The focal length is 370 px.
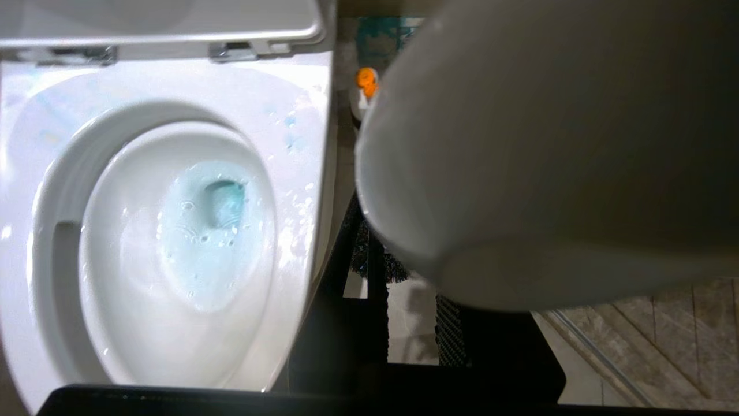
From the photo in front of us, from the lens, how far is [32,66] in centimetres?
44.5

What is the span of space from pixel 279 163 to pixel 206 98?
11.9cm

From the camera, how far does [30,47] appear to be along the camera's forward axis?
1.378 feet

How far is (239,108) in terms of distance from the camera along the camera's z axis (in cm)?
43.9

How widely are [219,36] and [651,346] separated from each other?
941 millimetres

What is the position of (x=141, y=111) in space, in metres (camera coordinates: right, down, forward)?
(-0.287, -0.117, 0.457)

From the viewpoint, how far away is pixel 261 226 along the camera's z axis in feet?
1.903

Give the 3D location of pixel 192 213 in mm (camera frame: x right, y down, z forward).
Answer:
(-290, 12, 596)

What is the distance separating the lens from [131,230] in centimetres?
53.8

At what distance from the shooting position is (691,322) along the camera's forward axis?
753 millimetres

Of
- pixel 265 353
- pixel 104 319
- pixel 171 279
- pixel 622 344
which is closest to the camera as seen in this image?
pixel 265 353

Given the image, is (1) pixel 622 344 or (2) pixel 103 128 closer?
(2) pixel 103 128

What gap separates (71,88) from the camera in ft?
1.457

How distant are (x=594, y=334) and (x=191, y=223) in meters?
0.795

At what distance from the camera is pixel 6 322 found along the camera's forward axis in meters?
0.416

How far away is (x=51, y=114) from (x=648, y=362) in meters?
1.084

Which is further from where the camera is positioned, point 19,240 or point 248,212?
point 248,212

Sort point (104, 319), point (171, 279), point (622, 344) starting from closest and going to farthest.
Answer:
1. point (104, 319)
2. point (171, 279)
3. point (622, 344)

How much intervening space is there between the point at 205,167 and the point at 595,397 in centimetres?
86.1

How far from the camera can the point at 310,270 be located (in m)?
0.415

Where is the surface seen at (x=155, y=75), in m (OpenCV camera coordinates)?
(-0.261, -0.156, 0.442)

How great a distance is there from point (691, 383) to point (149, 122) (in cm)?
106.6

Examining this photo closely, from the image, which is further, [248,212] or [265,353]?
[248,212]
